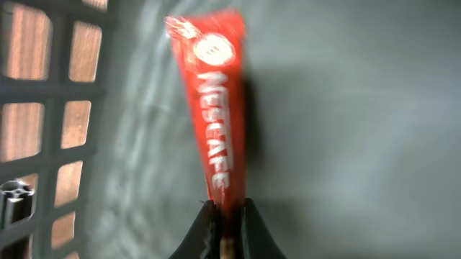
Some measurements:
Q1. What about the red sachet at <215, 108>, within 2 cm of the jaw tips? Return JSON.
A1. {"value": false}

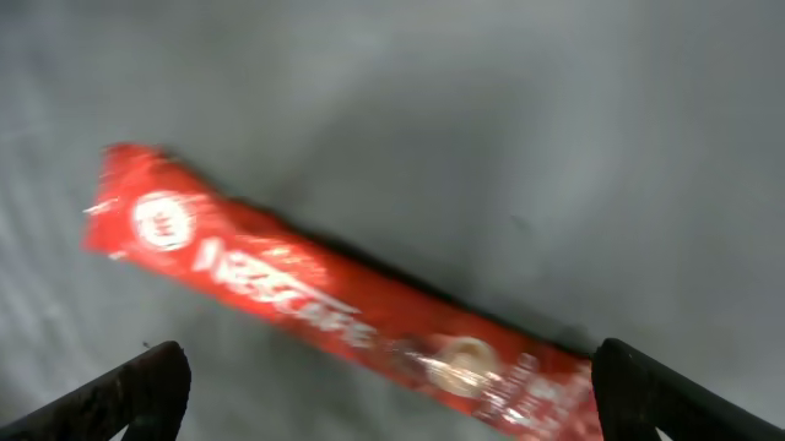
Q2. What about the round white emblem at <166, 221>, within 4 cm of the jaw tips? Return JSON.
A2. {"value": false}

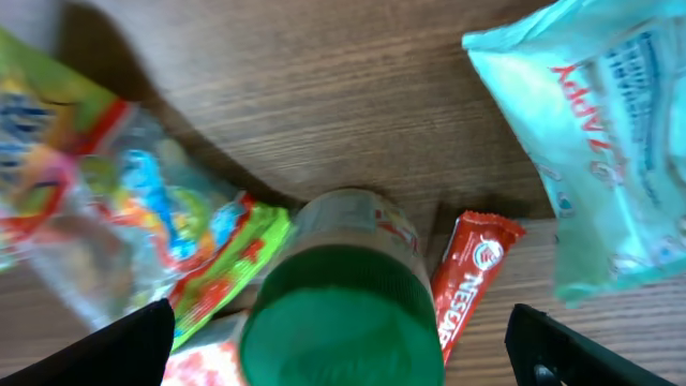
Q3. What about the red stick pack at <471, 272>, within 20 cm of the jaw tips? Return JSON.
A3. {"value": true}

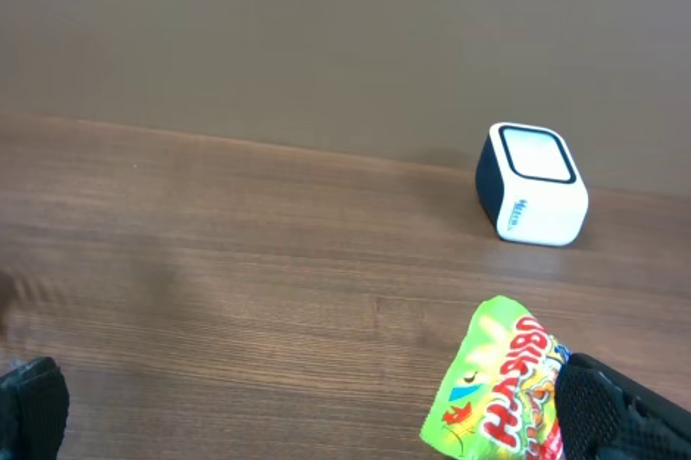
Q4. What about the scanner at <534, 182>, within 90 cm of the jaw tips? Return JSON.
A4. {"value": true}

